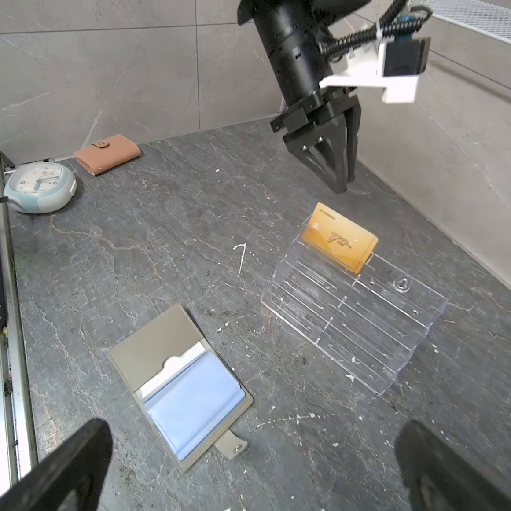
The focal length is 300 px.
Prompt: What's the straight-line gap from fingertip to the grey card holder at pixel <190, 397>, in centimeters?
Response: around 28.2 cm

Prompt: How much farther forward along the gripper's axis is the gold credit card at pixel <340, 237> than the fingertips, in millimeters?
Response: around 318 mm

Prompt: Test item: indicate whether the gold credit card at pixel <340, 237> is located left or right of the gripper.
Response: right

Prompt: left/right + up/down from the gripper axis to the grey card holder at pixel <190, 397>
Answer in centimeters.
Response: left by 8.2 cm, down by 19.8 cm

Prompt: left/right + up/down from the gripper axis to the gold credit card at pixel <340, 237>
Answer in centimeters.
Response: right by 10.8 cm, down by 6.2 cm

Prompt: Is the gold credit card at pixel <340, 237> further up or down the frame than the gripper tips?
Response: up

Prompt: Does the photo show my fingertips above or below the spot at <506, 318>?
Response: below

